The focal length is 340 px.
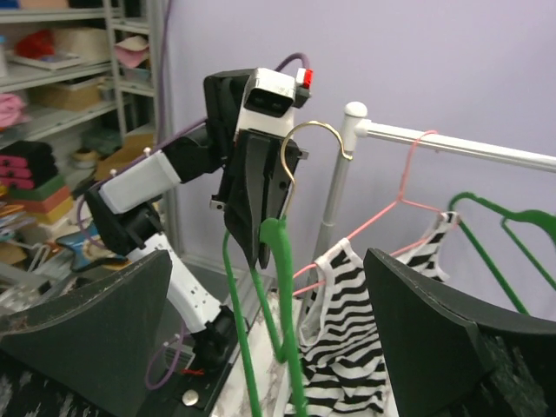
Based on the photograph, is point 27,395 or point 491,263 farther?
point 491,263

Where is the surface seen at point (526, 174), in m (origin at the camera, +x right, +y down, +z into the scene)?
(0.459, -0.068, 0.630)

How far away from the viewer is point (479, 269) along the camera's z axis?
2.480 ft

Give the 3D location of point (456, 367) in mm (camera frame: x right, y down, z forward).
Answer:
(37, 33, 71)

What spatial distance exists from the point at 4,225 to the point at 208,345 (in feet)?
4.457

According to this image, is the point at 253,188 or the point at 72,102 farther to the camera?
the point at 72,102

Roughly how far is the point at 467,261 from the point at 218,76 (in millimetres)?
666

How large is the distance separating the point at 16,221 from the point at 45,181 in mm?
341

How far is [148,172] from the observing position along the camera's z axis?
47.9 cm

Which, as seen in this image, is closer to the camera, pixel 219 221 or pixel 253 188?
pixel 253 188

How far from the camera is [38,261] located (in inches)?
60.33

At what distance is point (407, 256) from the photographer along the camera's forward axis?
0.601 m

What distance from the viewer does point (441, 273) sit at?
0.694 m

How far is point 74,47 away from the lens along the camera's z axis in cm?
219.2

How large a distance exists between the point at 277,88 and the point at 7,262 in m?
1.692

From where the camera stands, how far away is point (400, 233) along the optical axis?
770 millimetres

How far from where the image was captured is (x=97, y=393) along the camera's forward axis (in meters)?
0.089

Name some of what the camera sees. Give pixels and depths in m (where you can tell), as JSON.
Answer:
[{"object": "white rack", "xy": [435, 139], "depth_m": 0.446}, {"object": "green hanger", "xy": [287, 304]}, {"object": "pink hanger", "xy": [400, 199]}]
